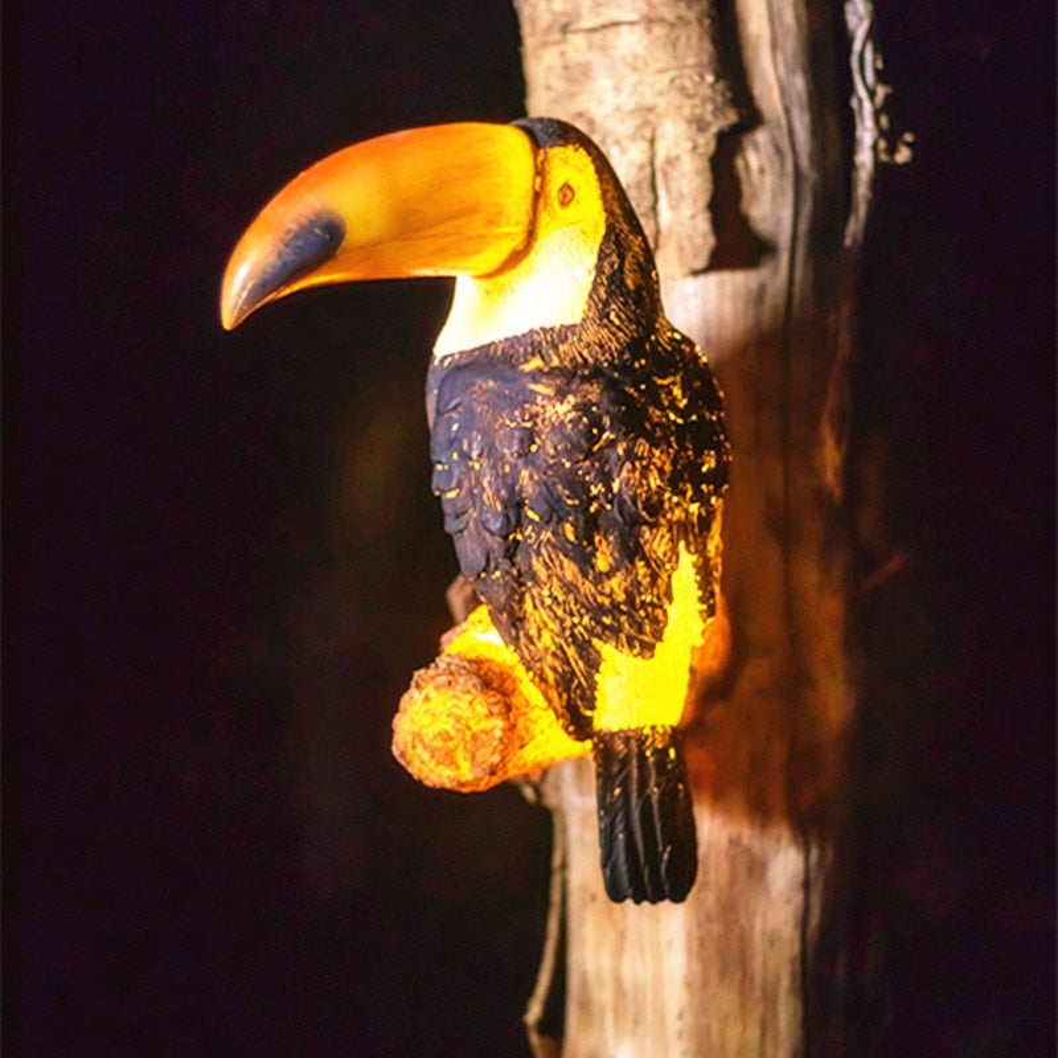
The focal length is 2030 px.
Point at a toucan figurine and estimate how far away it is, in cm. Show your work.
Location: (544, 430)
Edge pixels: (427, 128), (692, 880)
Span in the image = sqrt((692 - 427)^2 + (880 - 128)^2) = 797 px
Physical span: about 34.0 cm
Depth = focal length * physical span / span in the image = 2030 * 34.0 / 797 = 86.6 cm
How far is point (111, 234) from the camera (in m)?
1.01
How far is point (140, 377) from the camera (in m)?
1.03
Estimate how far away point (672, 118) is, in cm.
97.9
